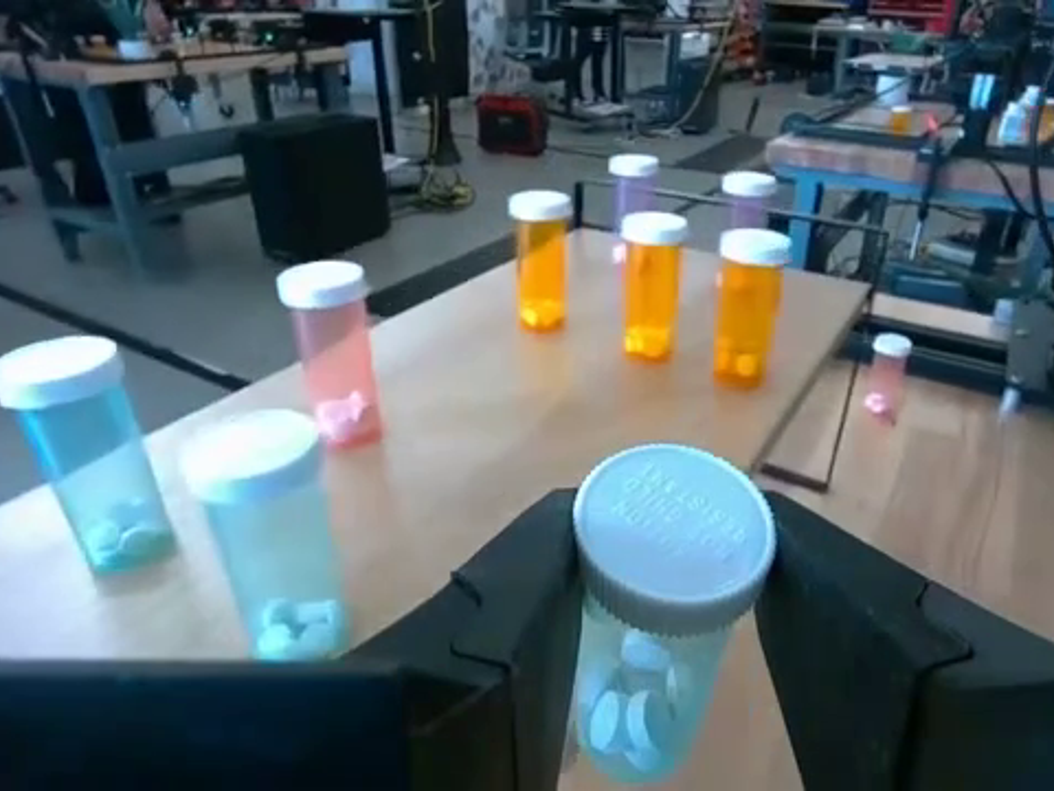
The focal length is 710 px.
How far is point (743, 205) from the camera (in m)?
0.37
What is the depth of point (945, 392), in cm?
60.6
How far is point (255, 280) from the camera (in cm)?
290.6
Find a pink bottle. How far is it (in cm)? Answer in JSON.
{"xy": [323, 288], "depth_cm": 22.6}
